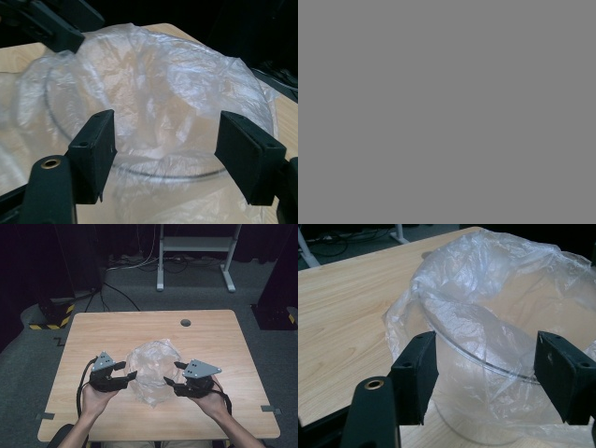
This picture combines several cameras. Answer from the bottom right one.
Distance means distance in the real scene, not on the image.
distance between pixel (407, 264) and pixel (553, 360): 1.4 feet
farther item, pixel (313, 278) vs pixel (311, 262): Pixel (311, 262)
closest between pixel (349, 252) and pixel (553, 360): Pixel (553, 360)
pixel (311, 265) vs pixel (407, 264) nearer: Pixel (407, 264)
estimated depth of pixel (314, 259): 5.3 feet
